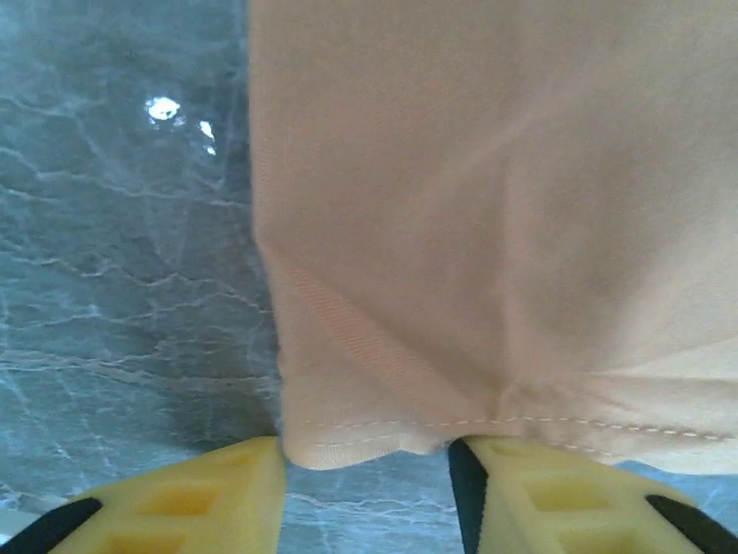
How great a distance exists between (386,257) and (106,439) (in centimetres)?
7.3

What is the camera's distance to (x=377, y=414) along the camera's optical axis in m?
0.082

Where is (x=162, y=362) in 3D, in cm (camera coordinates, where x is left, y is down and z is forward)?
(3.6, 1.5, 8.1)

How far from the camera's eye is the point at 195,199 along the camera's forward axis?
6.3 cm

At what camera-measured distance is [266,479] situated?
0.263ft

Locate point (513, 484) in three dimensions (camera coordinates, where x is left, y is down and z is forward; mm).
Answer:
(-22, 30, 65)

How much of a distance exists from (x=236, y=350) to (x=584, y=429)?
6.5 centimetres

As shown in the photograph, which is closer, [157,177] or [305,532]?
[157,177]

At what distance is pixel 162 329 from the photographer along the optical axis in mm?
76

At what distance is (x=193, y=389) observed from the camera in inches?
3.34

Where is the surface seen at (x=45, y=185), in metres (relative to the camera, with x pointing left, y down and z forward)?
(0.044, -0.013, 0.062)

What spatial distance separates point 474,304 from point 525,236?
13mm

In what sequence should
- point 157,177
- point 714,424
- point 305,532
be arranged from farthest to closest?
point 305,532, point 714,424, point 157,177

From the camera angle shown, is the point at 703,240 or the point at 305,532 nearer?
the point at 703,240

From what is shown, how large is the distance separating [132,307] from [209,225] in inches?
0.86

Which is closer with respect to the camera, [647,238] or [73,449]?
[647,238]

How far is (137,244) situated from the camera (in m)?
0.067

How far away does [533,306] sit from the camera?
0.228 feet

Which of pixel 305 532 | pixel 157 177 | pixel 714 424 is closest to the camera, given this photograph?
pixel 157 177

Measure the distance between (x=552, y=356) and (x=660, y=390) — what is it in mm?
23

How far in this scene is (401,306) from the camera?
0.069 metres

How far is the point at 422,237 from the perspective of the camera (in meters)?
0.064

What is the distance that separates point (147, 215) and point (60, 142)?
0.014m
